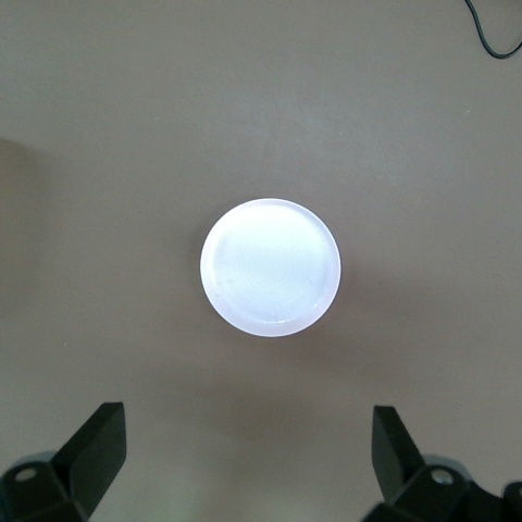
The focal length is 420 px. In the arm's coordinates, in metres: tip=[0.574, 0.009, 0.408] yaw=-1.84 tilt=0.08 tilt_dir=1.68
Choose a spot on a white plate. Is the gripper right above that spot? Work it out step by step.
White plate: pixel (270, 256)
Spot straight below the gripper: (293, 263)
Gap right in the picture ≈ -0.031 m
Gap up in the picture ≈ 0.010 m
Picture right, in the arm's axes = (cos(yaw), sin(yaw)) = (cos(-1.84), sin(-1.84)) = (-0.266, -0.964)
Picture up, in the arm's axes = (-sin(yaw), cos(yaw)) = (0.964, -0.266)
Move = gap right × picture right + gap up × picture up = -0.031 × (-0.266, -0.964) + 0.010 × (0.964, -0.266) = (0.018, 0.027) m
Target = tip + move = (0.574, 0.009) + (0.018, 0.027) = (0.592, 0.036) m
Distance to move = √(0.018² + 0.027²) = 0.032 m
Lined up (within 0.02 m)? 0.032 ≥ 0.02, so no
